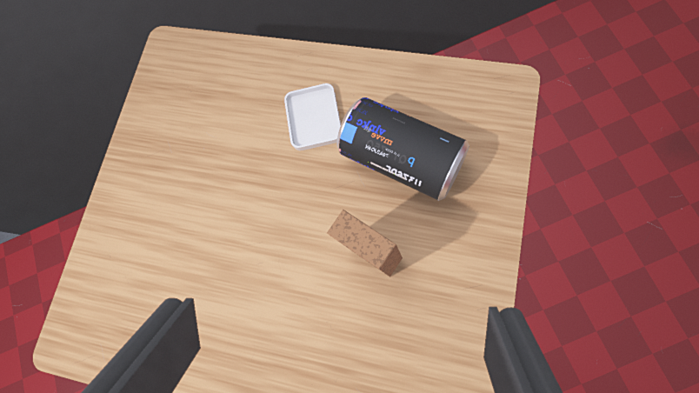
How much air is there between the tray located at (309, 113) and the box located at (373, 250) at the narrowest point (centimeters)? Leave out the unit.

10.7

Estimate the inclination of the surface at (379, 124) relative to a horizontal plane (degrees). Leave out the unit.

4

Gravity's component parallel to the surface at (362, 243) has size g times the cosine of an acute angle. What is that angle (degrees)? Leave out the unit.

90

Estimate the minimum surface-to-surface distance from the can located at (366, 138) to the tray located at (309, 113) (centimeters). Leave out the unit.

1.3

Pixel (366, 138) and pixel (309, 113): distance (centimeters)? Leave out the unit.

11.2

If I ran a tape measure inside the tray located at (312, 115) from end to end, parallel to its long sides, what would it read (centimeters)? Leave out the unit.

6.8

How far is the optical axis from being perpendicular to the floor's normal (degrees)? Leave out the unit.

73

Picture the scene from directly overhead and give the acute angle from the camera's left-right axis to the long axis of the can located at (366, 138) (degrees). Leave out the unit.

28

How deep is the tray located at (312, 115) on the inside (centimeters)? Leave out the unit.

0.8

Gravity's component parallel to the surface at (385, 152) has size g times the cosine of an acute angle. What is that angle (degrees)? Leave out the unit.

54

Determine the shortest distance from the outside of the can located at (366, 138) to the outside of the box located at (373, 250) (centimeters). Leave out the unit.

5.9

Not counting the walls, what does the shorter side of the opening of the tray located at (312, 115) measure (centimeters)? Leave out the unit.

5.5

